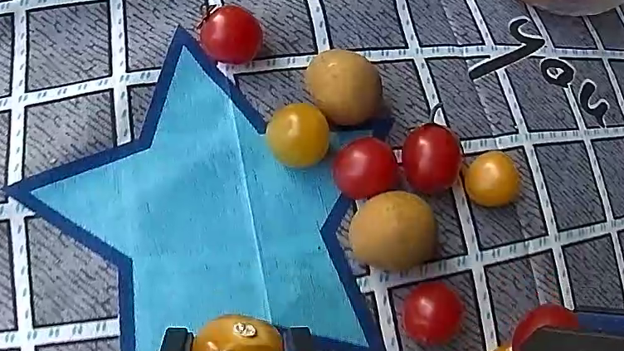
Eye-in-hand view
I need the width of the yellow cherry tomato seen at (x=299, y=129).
2 centimeters
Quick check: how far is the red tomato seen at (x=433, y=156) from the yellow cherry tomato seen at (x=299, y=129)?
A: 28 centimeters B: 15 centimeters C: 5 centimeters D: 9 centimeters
C
